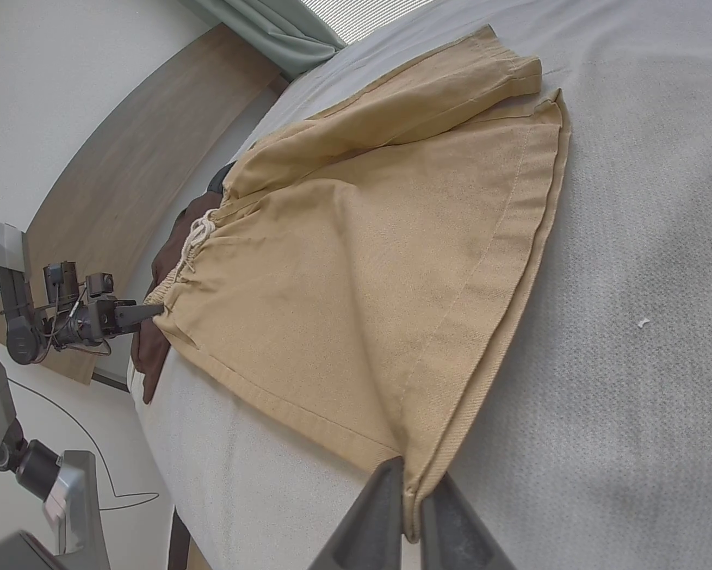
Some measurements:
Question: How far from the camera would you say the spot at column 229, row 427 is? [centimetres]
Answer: About 21.3 centimeters

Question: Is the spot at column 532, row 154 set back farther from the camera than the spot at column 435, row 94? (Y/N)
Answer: N

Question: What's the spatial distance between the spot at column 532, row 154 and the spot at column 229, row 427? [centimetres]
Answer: About 28.9 centimeters

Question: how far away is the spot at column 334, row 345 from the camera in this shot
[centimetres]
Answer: About 16.1 centimeters

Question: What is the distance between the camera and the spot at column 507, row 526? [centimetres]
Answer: About 6.6 centimeters

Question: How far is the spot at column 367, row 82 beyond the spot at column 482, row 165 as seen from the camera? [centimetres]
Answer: About 28.3 centimeters

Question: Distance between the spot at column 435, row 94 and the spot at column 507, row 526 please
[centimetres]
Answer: About 25.2 centimeters

